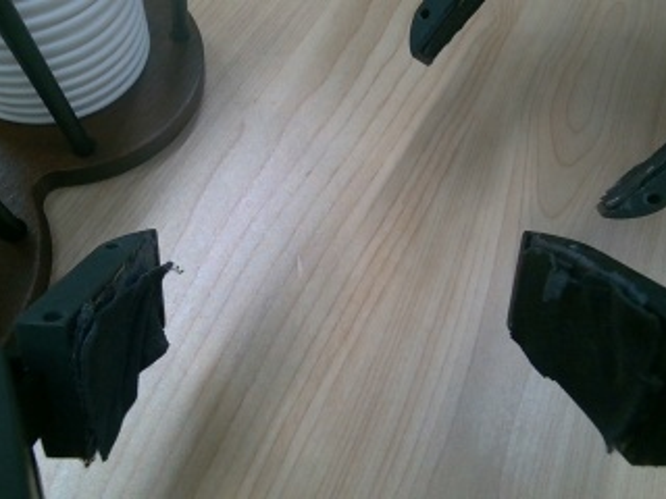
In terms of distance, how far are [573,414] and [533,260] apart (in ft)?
0.33

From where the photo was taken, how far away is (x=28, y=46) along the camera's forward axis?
0.11m

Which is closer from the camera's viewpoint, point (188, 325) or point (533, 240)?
point (533, 240)

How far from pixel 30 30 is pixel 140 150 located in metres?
0.05

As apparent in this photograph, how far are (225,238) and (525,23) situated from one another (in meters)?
0.19

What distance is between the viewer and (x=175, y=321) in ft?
0.49

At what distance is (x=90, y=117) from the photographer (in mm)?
158

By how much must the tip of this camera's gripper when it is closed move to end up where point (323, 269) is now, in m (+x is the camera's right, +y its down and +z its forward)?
(-0.003, 0.000, 0.053)

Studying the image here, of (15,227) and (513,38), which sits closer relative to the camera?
(15,227)

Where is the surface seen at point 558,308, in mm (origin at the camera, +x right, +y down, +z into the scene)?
(42, 11, 88)

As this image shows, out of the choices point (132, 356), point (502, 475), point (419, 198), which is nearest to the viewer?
point (132, 356)

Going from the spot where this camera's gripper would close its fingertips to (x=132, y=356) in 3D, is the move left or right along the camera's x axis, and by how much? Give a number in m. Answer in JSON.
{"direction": "left", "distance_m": 0.036}

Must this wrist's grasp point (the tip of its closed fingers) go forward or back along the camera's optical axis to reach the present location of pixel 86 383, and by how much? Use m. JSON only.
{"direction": "back", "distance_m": 0.050}

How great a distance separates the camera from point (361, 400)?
15.1cm

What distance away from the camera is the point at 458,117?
207mm

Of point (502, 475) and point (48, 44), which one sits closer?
point (48, 44)

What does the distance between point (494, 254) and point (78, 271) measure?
0.499 ft

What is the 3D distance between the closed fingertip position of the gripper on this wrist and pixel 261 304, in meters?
0.05

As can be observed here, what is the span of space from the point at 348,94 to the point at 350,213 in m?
0.06

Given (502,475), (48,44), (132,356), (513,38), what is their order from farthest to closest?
(513,38) > (502,475) > (48,44) > (132,356)

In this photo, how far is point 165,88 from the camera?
170 mm

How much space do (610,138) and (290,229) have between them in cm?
15.8

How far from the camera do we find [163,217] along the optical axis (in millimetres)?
162

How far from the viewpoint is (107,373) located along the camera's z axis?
0.234 ft

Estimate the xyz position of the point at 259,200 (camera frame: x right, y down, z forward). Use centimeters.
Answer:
(-2.9, -1.9, 17.2)

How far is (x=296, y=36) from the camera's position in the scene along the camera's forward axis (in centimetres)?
20.8

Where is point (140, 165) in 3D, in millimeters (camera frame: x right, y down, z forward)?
(-74, -33, 168)
